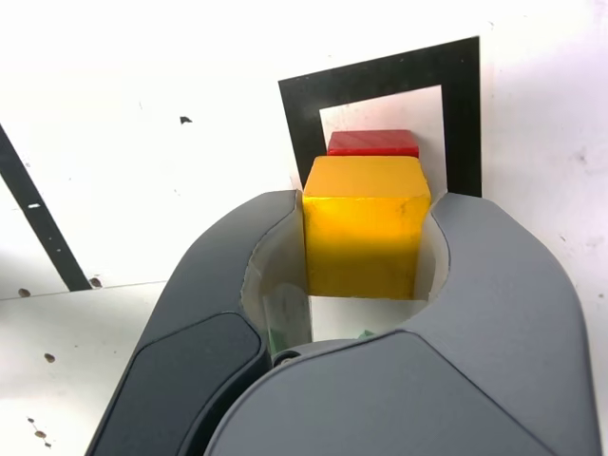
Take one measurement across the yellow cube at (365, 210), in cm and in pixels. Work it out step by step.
Actual span: about 5.1 cm
Edges: (364, 297), (367, 157)
Span in the image = sqrt((367 - 364)^2 + (297 - 157)^2) = 140 px
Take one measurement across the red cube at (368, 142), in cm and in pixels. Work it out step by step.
Actual span: about 3.9 cm
Edges: (330, 142), (416, 144)
Span in the image = sqrt((416 - 330)^2 + (144 - 142)^2) = 86 px
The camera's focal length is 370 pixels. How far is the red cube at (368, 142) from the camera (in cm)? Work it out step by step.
Depth = focal length * actual span / span in the image = 370 * 3.9 / 86 = 16.8 cm
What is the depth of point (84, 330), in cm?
29.0
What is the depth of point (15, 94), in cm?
21.1
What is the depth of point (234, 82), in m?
0.194
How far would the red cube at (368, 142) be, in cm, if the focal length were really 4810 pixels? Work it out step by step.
Depth = focal length * actual span / span in the image = 4810 * 3.9 / 86 = 218.1 cm
